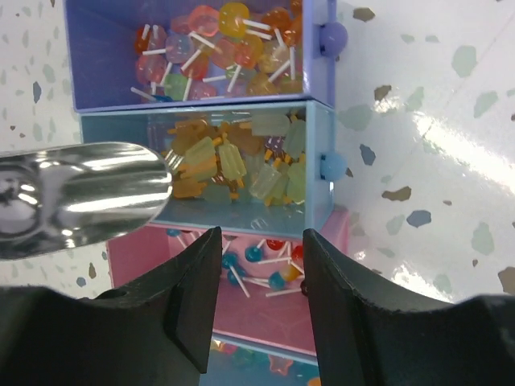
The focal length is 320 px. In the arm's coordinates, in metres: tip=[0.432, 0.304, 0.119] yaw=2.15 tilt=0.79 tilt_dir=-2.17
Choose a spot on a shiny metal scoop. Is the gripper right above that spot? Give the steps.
Shiny metal scoop: pixel (74, 196)
Going straight down, the gripper lands at: (298, 209)
Gap right in the image: about -0.107 m
Gap up in the image: about 0.014 m
Image right, in the arm's axes = (cos(yaw), sin(yaw)) = (cos(2.15), sin(2.15)) = (-0.547, 0.837)
Image up, in the arm's axes = (-sin(yaw), cos(yaw)) = (-0.837, -0.547)
Move = gap right * image right + gap up * image up = -0.107 * (-0.547, 0.837) + 0.014 * (-0.837, -0.547) = (0.047, -0.097) m
Goal = tip + move = (0.432, 0.304) + (0.047, -0.097) = (0.479, 0.207) m
Length of the move = sqrt(0.047^2 + (-0.097)^2) = 0.108 m
Lined up (within 0.02 m)? 0.108 >= 0.02, so no
